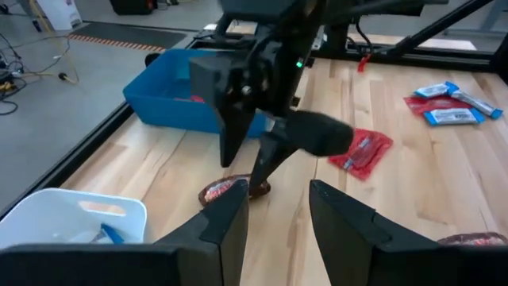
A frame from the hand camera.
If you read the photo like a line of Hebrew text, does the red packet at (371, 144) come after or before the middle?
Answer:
Before.
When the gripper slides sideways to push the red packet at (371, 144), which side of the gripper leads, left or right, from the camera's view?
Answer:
Right.
